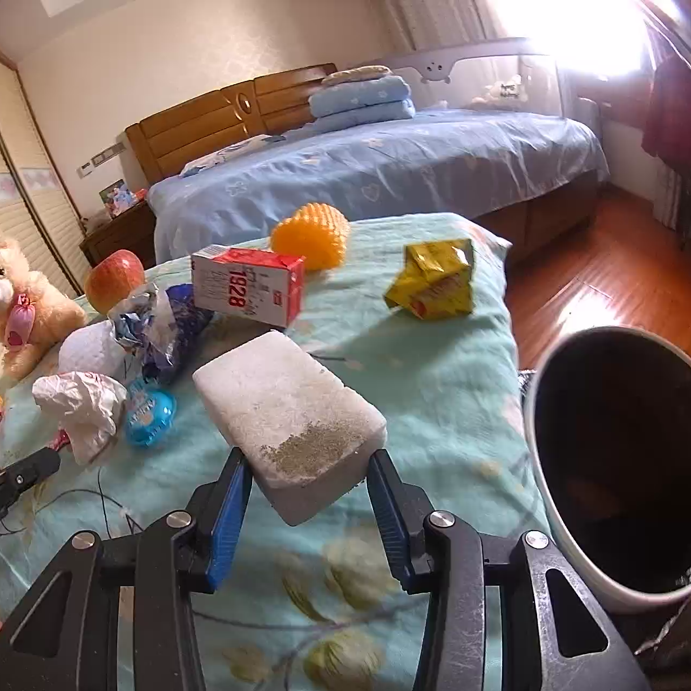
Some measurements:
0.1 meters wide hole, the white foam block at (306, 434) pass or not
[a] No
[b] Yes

b

